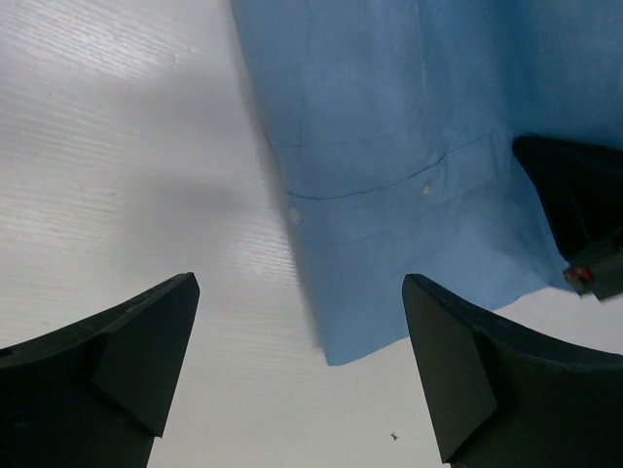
1. Is the spot at pixel (402, 170) nearer to the camera than the spot at pixel (424, 273), or the other way round?
(A) the spot at pixel (424, 273) (B) the spot at pixel (402, 170)
(B)
2. For my depth test, please say which of the spot at pixel (549, 121) and the spot at pixel (494, 157) is the farther object.
(A) the spot at pixel (549, 121) (B) the spot at pixel (494, 157)
(B)
3. Camera-to-spot at pixel (275, 371) range?
(A) 596 millimetres (B) 299 millimetres
(B)
